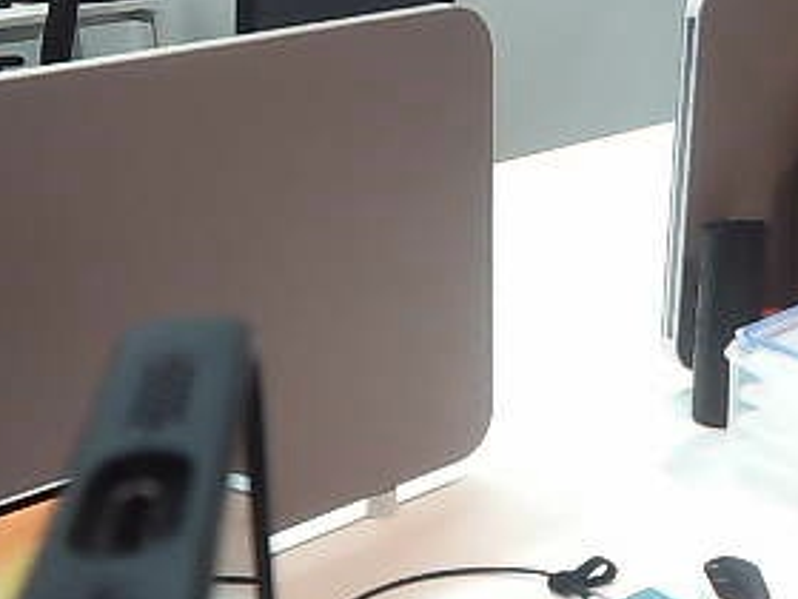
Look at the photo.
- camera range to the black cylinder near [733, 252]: 990 millimeters
